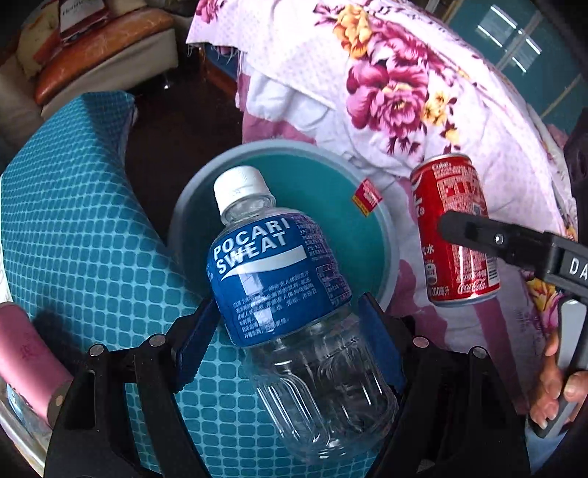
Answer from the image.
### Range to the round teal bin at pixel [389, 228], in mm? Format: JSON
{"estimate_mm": 235}

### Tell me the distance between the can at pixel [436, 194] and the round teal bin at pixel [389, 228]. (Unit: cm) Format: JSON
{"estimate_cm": 12.3}

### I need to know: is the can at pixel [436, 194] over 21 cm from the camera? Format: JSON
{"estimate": false}

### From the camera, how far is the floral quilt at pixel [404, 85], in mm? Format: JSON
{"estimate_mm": 201}

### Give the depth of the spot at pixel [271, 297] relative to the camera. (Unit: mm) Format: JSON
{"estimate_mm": 85}

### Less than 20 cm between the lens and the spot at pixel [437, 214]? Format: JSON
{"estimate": true}

